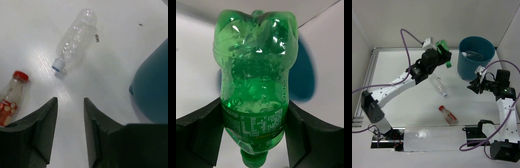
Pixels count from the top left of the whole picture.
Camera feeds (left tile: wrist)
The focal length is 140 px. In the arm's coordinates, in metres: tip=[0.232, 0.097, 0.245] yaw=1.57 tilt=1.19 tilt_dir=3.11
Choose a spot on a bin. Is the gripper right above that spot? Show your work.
Bin: at (165, 80)
Where the gripper would land: (67, 116)
Error right in the picture ≈ 0.162 m
Error up in the picture ≈ 0.047 m
Picture right, in the arm's axes = (cos(yaw), sin(yaw)) = (cos(1.57), sin(1.57)) = (0.001, 1.000)
Picture up, in the arm's axes = (-sin(yaw), cos(yaw)) = (-1.000, 0.001)
Move = error right × picture right + error up × picture up = 0.162 × (0.001, 1.000) + 0.047 × (-1.000, 0.001) = (-0.047, 0.162) m
Goal = tip + move = (0.232, 0.097) + (-0.047, 0.162) = (0.185, 0.259) m
Length of the move = √((-0.047)² + 0.162²) = 0.169 m
Lined up (within 0.02 m)? 0.169 ≥ 0.02, so no
